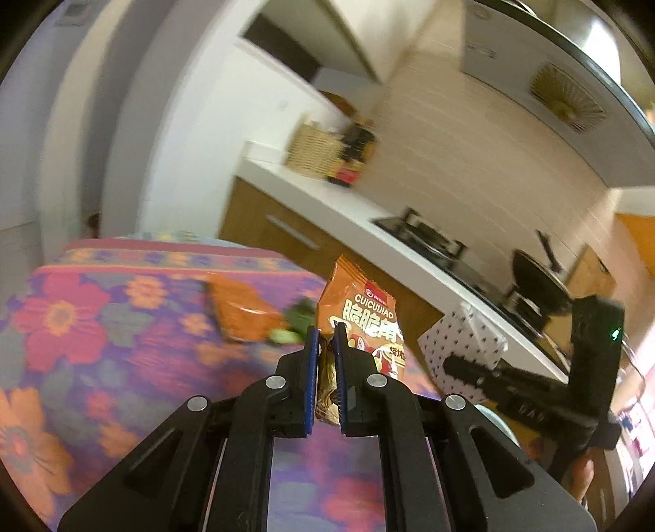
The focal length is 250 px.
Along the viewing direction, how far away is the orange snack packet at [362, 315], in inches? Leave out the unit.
6.1
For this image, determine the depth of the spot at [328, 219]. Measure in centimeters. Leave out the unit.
50.7
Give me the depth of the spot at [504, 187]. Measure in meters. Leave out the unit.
0.793
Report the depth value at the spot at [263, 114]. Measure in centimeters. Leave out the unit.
51.8
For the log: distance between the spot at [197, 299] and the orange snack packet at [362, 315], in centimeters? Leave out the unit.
21.4
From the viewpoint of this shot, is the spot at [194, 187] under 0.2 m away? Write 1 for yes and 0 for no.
0
